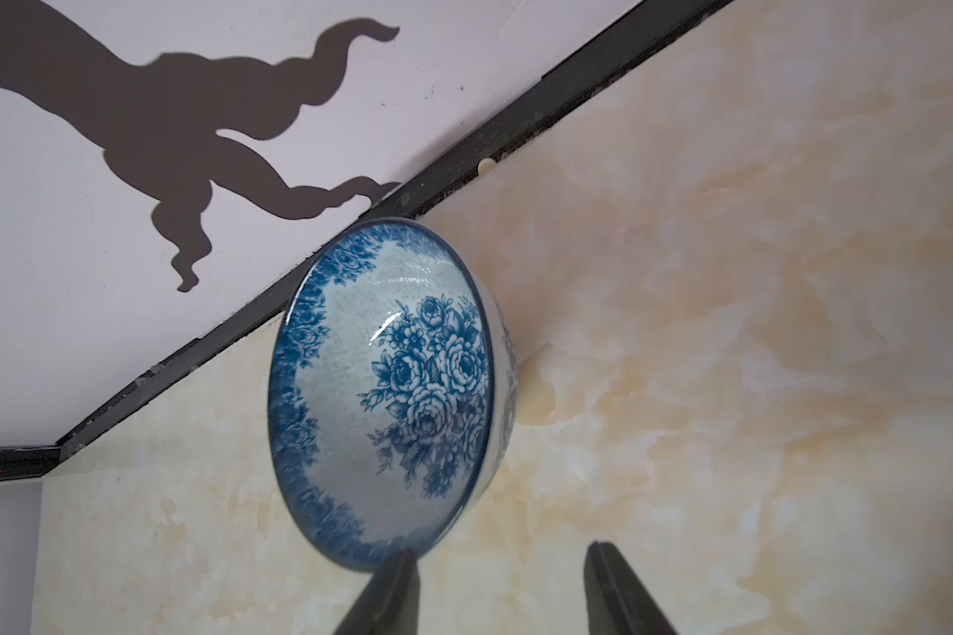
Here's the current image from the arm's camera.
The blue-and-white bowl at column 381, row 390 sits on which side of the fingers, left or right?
Confirmed: left.
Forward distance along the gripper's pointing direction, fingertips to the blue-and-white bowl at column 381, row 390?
108 millimeters from the fingertips.
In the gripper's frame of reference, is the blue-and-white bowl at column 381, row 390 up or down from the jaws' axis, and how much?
Move 26 millimeters down.
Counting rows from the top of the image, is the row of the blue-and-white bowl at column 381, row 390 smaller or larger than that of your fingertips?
The row number is smaller for the blue-and-white bowl at column 381, row 390.
